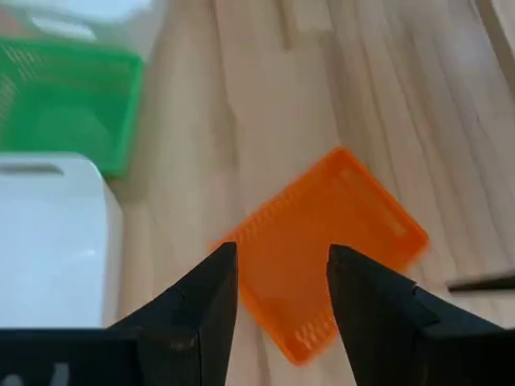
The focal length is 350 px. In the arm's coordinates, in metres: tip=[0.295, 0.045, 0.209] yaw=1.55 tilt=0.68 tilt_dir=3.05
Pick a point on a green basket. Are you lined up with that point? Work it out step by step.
Green basket: at (47, 97)
Where the gripper would land if lowered vertically: (253, 290)
Error right in the picture ≈ -0.212 m
Error up in the picture ≈ 0.191 m
Picture right, in the arm's axes = (cos(yaw), sin(yaw)) = (cos(1.55), sin(1.55)) = (0.021, 1.000)
Picture up, in the arm's axes = (-sin(yaw), cos(yaw)) = (-1.000, 0.021)
Move = error right × picture right + error up × picture up = -0.212 × (0.021, 1.000) + 0.191 × (-1.000, 0.021) = (-0.195, -0.208) m
New position = tip + move = (0.295, 0.045) + (-0.195, -0.208) = (0.100, -0.163) m
Distance to move = √((-0.195)² + (-0.208)²) = 0.285 m
Lined up (within 0.02 m)? 0.285 ≥ 0.02, so no
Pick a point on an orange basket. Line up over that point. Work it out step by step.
Orange basket: at (336, 208)
Where the gripper would land if lowered vertically: (253, 290)
Error right in the picture ≈ 0.083 m
Error up in the picture ≈ 0.080 m
Picture right, in the arm's axes = (cos(yaw), sin(yaw)) = (cos(1.55), sin(1.55)) = (0.021, 1.000)
Picture up, in the arm's axes = (-sin(yaw), cos(yaw)) = (-1.000, 0.021)
Move = error right × picture right + error up × picture up = 0.083 × (0.021, 1.000) + 0.080 × (-1.000, 0.021) = (-0.078, 0.085) m
New position = tip + move = (0.295, 0.045) + (-0.078, 0.085) = (0.217, 0.130) m
Distance to move = √((-0.078)² + 0.085²) = 0.115 m
Lined up to begin with (within 0.02 m)? 0.115 ≥ 0.02, so no
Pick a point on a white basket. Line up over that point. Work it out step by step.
White basket: at (18, 216)
Where the gripper would land if lowered vertically: (253, 290)
Error right in the picture ≈ -0.217 m
Error up in the picture ≈ 0.064 m
Picture right, in the arm's axes = (cos(yaw), sin(yaw)) = (cos(1.55), sin(1.55)) = (0.021, 1.000)
Picture up, in the arm's axes = (-sin(yaw), cos(yaw)) = (-1.000, 0.021)
Move = error right × picture right + error up × picture up = -0.217 × (0.021, 1.000) + 0.064 × (-1.000, 0.021) = (-0.069, -0.216) m
New position = tip + move = (0.295, 0.045) + (-0.069, -0.216) = (0.226, -0.171) m
Distance to move = √((-0.069)² + (-0.216)²) = 0.227 m
Lined up to begin with (within 0.02 m)? 0.227 ≥ 0.02, so no
